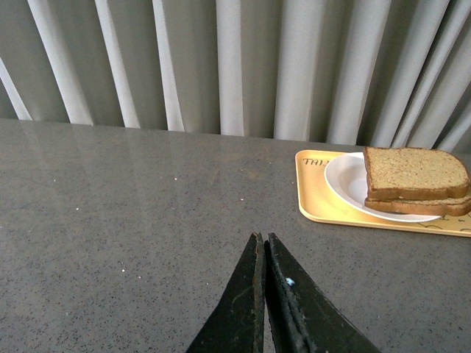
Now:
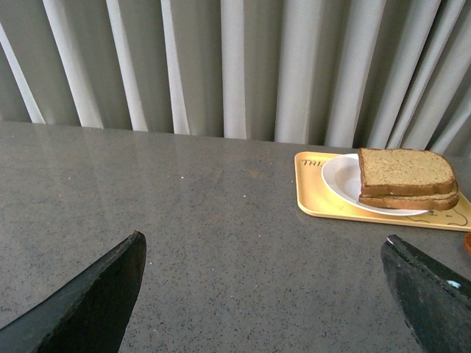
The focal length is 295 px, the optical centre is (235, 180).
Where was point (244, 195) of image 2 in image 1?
[242, 199]
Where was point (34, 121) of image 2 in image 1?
[20, 118]
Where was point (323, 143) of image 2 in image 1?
[325, 140]
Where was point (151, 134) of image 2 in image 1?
[143, 131]
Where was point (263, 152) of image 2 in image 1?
[262, 150]
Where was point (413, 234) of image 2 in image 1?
[423, 242]
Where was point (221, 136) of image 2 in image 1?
[218, 133]
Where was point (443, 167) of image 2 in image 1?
[456, 168]
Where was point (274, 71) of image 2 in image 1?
[273, 64]
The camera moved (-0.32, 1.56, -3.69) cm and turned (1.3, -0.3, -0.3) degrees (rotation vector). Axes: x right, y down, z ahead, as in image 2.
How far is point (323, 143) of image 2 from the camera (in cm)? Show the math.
Match in image 1: (325, 140)
Lens distortion: small
Corrected for the turn = (325, 140) rotated by (-1.3, 0.3, 0.3) degrees = (327, 147)
Shift in x = 327 − 323 = 4 px, too small to triangulate
Estimated depth ≈ 76.5 cm
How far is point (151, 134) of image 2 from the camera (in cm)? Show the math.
Match in image 1: (143, 131)
Lens distortion: small
Corrected for the turn = (143, 131) rotated by (-1.3, 0.3, 0.3) degrees = (145, 137)
Shift in x = 145 − 151 = -6 px, too small to triangulate
Estimated depth ≈ 78.8 cm
